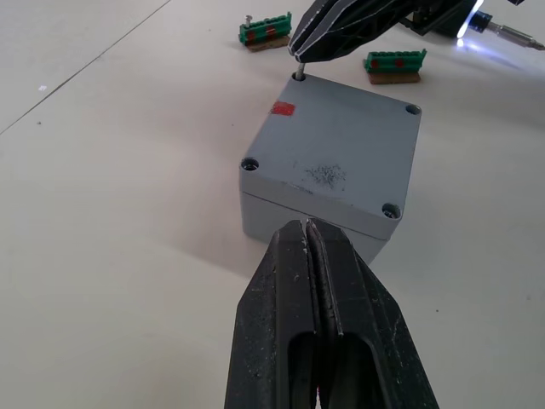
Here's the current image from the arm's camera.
The range from the camera to the small screw seen at [300, 70] is 6.9 inches.
The range from the camera to pixel [259, 234] is 7.0 inches.
The range from the camera to pixel [534, 297] is 7.0 inches.
